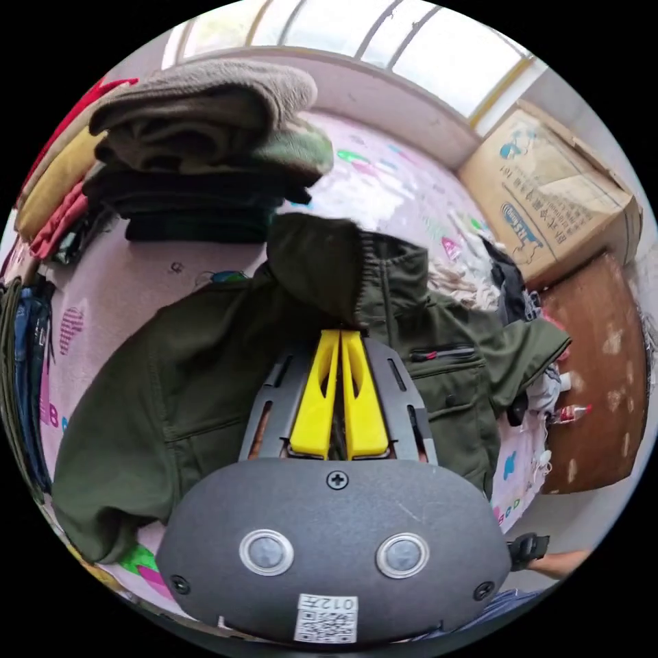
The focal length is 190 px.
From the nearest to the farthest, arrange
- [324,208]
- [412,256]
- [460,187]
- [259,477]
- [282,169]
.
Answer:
[259,477] → [282,169] → [412,256] → [324,208] → [460,187]

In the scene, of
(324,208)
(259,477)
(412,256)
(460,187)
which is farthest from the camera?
(460,187)

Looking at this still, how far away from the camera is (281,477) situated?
0.154 ft

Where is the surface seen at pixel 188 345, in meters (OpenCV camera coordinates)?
(-0.178, 0.012, 0.200)

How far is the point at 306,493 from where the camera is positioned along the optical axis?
44mm

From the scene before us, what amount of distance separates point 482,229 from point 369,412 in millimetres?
1241

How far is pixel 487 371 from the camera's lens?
13.45 inches

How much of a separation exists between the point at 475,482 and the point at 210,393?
1.664ft

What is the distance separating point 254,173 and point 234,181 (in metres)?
0.032

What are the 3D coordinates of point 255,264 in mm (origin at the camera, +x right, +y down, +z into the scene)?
(-132, -122, 304)

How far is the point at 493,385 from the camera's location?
33.6cm

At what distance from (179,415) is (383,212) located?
2.102 feet

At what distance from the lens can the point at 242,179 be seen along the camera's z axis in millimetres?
184

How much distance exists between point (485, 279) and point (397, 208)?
0.381 meters

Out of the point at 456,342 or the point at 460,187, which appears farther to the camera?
the point at 460,187

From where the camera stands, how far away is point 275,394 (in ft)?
0.260

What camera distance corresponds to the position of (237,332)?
0.748 feet

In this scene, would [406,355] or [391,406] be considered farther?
[406,355]

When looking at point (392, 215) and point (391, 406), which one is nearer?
point (391, 406)

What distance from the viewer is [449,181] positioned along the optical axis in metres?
0.925

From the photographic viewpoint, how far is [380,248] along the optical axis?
327mm

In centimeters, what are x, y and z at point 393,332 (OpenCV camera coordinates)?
(9.8, -0.5, 29.8)

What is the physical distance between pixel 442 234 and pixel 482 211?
89.4 centimetres
